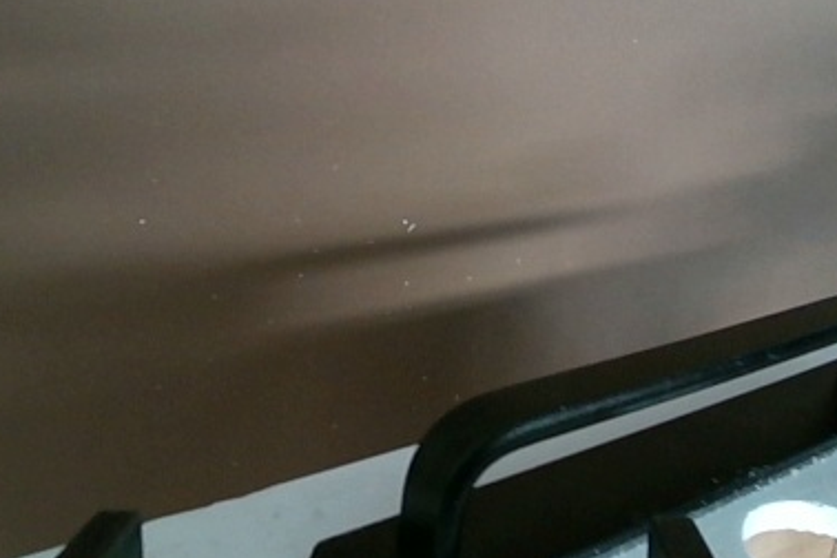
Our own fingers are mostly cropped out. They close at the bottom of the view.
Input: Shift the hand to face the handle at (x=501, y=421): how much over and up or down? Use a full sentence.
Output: In the wrist camera view, aligning the jaws with the handle at (x=501, y=421) takes a move of 21 millimeters to the right and 14 millimeters up.
